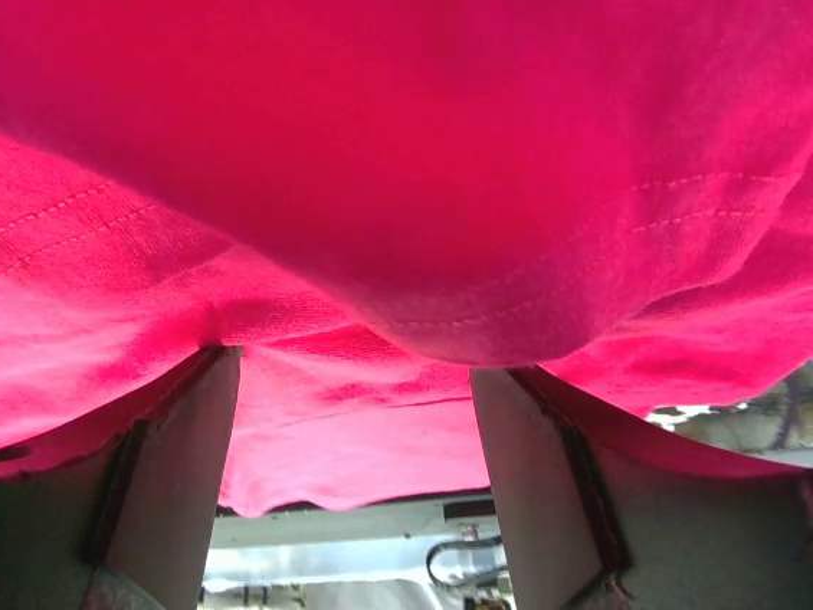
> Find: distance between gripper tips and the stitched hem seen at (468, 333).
Estimated at 0.057 m.
